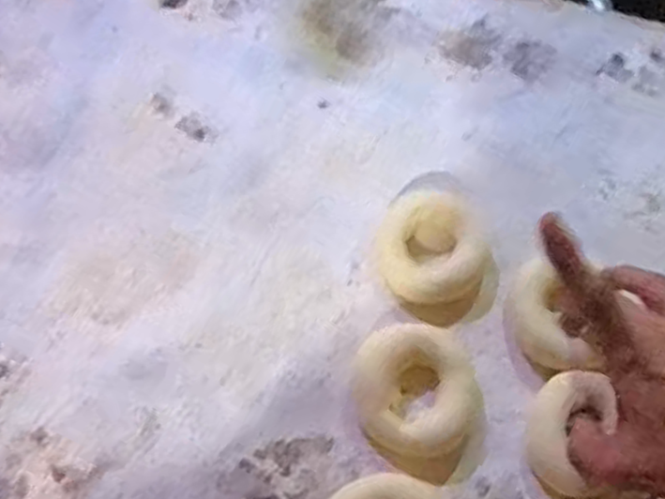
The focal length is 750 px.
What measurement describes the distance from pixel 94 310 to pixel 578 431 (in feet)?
0.869

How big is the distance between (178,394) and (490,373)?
0.171 meters

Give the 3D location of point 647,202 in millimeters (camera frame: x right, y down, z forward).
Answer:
(207, -31, 471)

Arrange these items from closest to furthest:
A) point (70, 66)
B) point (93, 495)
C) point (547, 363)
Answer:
point (93, 495) → point (547, 363) → point (70, 66)

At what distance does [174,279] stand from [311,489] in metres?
0.135

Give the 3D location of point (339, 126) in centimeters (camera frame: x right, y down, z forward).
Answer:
(0.6, -7.6, 47.1)

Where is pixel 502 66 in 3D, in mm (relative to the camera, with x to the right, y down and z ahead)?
(116, -124, 501)

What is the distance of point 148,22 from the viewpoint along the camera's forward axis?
0.485 metres

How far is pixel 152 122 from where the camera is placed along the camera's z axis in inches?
17.97

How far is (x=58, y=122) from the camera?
45.3 cm

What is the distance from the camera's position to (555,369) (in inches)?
16.20

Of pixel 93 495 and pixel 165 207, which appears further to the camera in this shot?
pixel 165 207

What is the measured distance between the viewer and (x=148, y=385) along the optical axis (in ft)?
1.308

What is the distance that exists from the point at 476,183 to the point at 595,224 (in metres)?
0.080

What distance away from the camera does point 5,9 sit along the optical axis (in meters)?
0.475

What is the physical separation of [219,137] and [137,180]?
0.179ft

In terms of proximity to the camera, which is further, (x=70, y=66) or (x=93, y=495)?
(x=70, y=66)

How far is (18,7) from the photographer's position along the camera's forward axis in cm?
47.7

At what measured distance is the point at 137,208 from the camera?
1.421 feet

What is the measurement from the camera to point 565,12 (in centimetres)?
52.9

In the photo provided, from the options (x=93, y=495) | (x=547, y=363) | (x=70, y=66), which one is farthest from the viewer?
(x=70, y=66)

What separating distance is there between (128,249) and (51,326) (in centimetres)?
5.6

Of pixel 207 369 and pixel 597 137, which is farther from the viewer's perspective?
pixel 597 137
